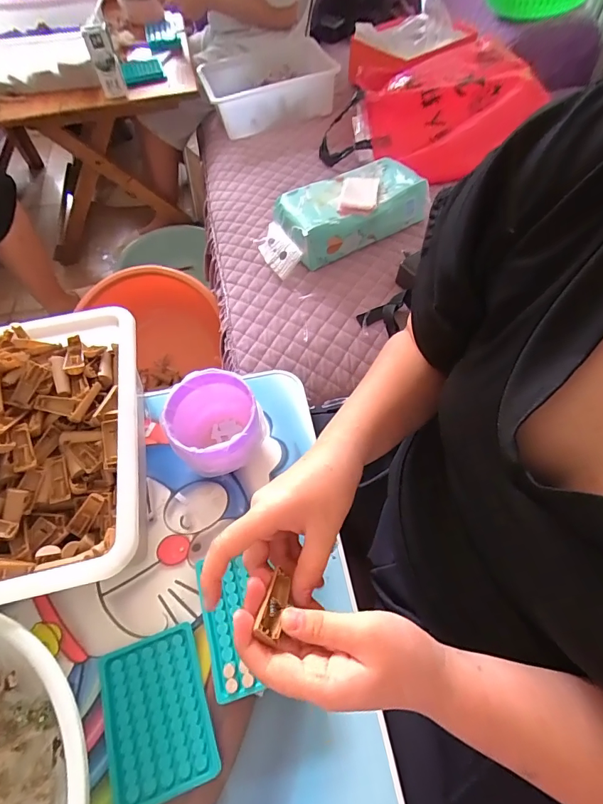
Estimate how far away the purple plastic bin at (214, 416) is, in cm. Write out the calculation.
Opposite edges: (211, 368), (211, 477)
Real size ~ 13.6 cm
Apparent size = 477 - 368 = 109 px
Focal length ~ 400 px
Distance = focal length * real size / apparent size = 400 * 13.6 / 109 = 49.9 cm
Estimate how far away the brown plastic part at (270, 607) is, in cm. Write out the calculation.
Opposite edges: (286, 573), (262, 642)
Real size ~ 5.0 cm
Apparent size = sqrt((286 - 262)**2 + (642 - 573)**2) = 73 px
Distance = focal length * real size / apparent size = 400 * 5.0 / 73 = 27.4 cm
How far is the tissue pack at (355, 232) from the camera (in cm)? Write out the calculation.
Opposite edges: (289, 237), (421, 177)
Real size ~ 29.0 cm
Apparent size = sqrt((421 - 289)**2 + (237 - 177)**2) = 145 px
Distance = focal length * real size / apparent size = 400 * 29.0 / 145 = 80.0 cm
